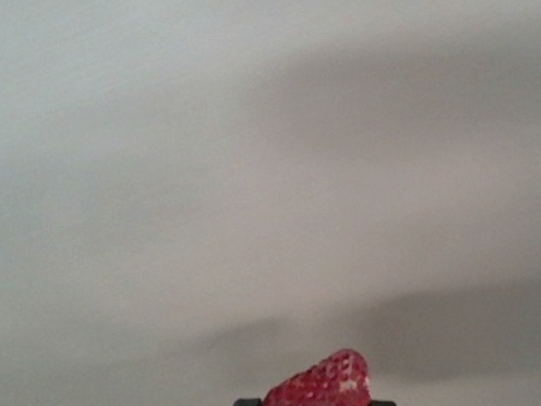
(1) I need to know: is the spot at pixel (80, 2) nearer the camera than the spot at pixel (93, 340) is?
A) Yes
B) No
Solution: A
(2) depth from camera for the spot at pixel (56, 340)
A) 0.371 meters
B) 0.217 meters
C) 0.127 meters
Solution: B
(3) Give me the direct distance from the spot at pixel (80, 2) to the spot at pixel (286, 197).
A) 0.015 meters
B) 0.027 meters
C) 0.085 meters
D) 0.048 meters
Solution: C
